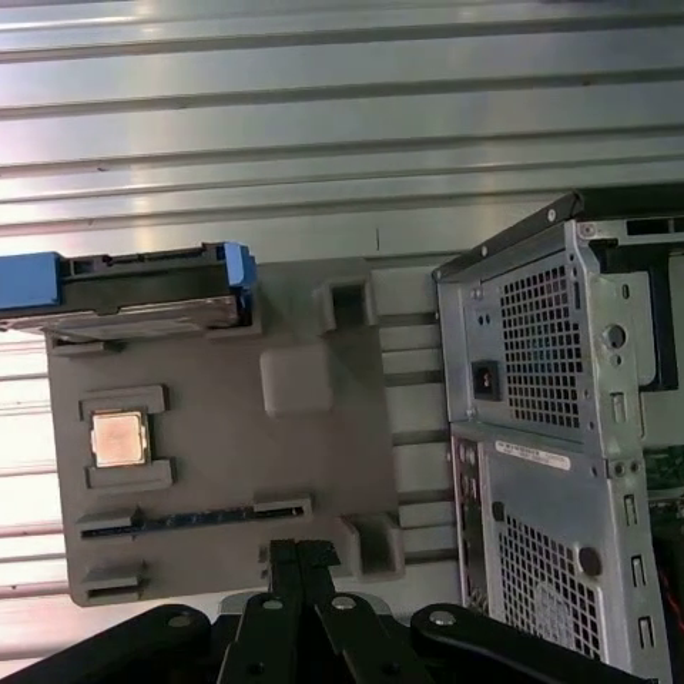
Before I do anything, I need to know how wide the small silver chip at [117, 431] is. 35 millimeters
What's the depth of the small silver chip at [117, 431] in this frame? 353 millimeters
